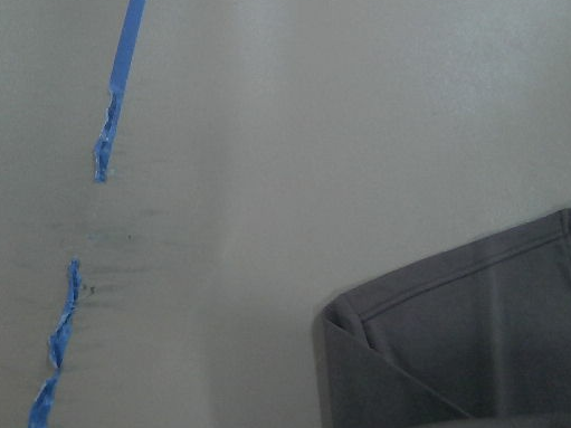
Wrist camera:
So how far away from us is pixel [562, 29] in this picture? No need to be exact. 33 centimeters from the camera.
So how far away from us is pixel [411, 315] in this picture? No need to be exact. 28 centimeters from the camera.
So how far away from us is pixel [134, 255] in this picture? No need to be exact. 28 centimeters from the camera.
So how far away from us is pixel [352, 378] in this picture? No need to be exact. 27 centimeters from the camera.
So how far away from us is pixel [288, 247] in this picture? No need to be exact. 28 centimeters from the camera.
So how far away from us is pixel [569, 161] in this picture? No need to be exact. 31 centimeters from the camera.
